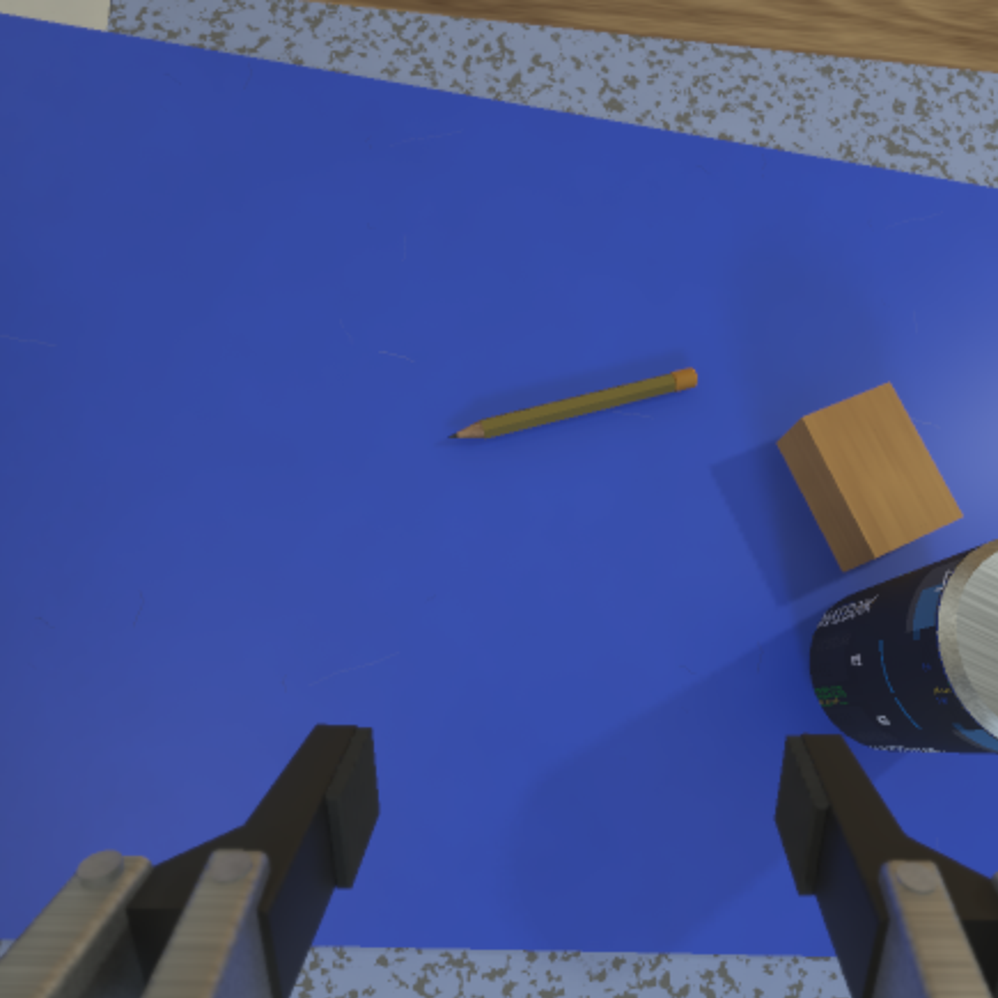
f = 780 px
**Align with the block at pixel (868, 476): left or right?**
right

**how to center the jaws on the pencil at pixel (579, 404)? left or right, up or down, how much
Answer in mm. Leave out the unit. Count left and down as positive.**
[4, -10]

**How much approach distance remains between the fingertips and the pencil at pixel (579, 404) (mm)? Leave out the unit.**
255

